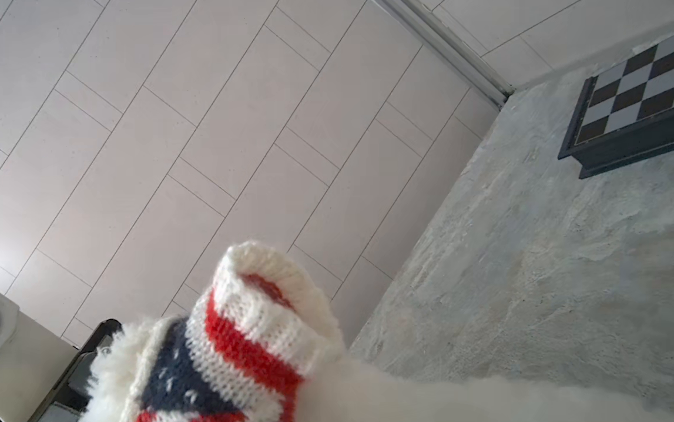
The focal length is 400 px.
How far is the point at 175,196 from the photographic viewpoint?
26.80 inches

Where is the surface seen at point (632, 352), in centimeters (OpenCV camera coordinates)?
(23.0, 11.1, 39.1)

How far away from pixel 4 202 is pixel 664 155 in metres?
0.887

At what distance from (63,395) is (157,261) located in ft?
1.718

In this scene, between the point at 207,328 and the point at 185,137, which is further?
the point at 185,137

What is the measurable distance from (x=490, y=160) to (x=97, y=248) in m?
0.683

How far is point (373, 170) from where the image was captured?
81.2 cm

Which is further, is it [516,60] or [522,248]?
[516,60]

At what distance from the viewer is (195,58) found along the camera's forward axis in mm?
704

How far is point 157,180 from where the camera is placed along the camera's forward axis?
670 millimetres

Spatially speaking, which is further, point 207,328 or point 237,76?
point 237,76

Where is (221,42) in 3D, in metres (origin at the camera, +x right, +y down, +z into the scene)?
(-0.215, -0.286, 0.721)

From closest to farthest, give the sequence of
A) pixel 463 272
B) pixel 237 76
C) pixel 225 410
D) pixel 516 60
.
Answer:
pixel 225 410 → pixel 463 272 → pixel 237 76 → pixel 516 60

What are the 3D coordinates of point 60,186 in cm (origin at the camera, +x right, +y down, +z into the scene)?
(-48.6, -4.6, 60.8)

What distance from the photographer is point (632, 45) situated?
68.8 cm

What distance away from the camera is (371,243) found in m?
0.804

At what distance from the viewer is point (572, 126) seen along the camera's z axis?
0.574 meters

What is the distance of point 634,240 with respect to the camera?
0.461 m

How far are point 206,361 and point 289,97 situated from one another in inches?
27.69

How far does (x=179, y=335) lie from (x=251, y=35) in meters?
0.724

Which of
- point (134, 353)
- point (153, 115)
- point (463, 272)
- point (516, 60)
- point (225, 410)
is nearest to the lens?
point (225, 410)

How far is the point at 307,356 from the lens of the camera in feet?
0.336

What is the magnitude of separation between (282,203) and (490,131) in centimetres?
37.7
